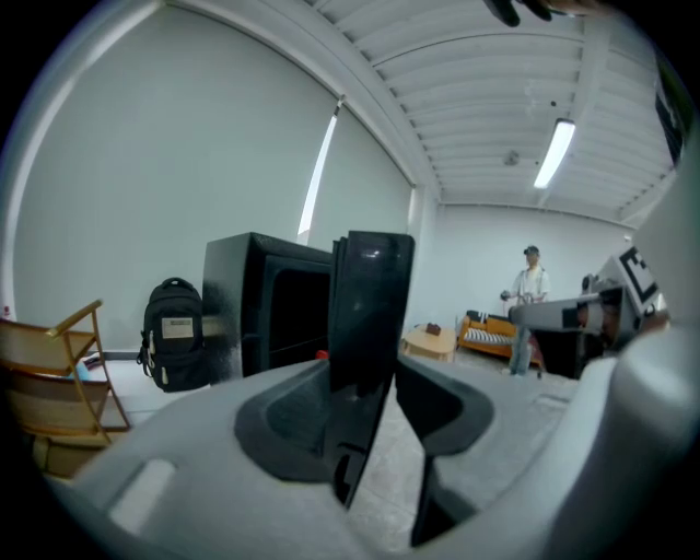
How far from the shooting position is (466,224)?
281.3 centimetres

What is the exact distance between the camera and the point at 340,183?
127.2 cm

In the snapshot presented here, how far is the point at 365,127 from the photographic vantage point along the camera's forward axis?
1.356m

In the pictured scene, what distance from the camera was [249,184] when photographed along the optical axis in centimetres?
76.5

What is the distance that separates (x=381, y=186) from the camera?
1735 mm

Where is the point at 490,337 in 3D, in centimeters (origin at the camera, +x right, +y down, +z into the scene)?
(207.2, 88.8, 200.9)

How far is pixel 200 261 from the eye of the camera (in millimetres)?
654

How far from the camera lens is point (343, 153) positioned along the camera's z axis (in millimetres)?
1232

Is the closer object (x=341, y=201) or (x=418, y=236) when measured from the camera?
(x=341, y=201)

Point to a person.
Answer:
(531, 290)

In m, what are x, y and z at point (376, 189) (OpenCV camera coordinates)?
(0.253, -0.984, 1.680)

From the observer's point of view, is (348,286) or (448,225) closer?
(348,286)

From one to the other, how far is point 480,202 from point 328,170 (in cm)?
297.1

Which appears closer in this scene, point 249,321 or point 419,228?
point 249,321

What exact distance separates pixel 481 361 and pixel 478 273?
5.209ft

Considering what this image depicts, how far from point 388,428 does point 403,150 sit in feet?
9.213

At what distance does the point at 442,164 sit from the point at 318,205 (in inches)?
88.57

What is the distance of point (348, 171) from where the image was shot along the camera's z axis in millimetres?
1313
